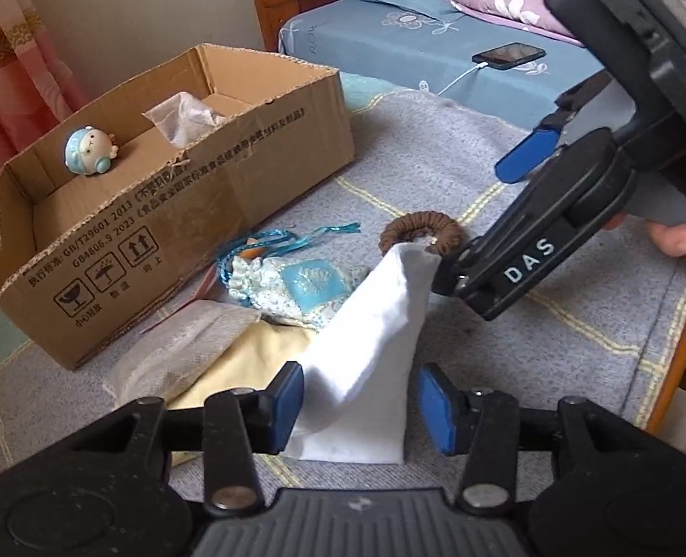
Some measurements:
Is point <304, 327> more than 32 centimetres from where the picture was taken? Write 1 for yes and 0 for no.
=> 0
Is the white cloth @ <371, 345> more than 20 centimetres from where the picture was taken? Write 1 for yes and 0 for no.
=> 0
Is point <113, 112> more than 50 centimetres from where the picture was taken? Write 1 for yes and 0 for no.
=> 0
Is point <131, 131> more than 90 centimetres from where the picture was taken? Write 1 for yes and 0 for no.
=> 0
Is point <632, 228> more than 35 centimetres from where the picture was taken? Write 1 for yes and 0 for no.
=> 0
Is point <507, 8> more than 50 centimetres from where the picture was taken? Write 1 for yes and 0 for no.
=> 1
